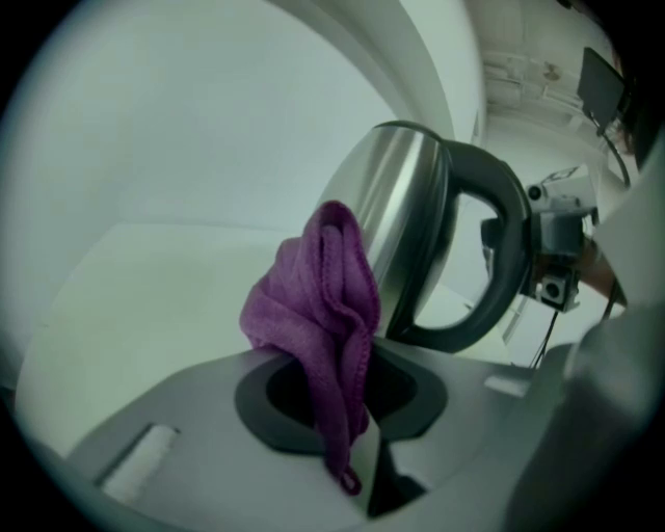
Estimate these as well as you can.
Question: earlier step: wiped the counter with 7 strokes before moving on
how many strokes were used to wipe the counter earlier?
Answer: 7 strokes

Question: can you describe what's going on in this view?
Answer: a gripper is in the foreground with a bunched-up purple cloth at its fingers, and a metal kettle with a black handle is just behind it. the surface and walls around are pale, and there's some camera-like equipment off to the right. the edges of the view are dark and curved, like a fisheye lens.

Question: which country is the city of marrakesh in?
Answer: morocco

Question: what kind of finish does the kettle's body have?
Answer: shiny, brushed metal

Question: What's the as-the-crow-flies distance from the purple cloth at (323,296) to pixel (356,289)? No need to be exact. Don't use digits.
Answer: twenty-one millimetres

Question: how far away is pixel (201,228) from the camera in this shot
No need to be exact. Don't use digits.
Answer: two hundred ninety millimetres

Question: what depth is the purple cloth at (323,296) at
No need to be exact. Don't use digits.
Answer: eighty-four millimetres

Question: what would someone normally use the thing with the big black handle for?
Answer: it's a kettle, normally used for boiling water.

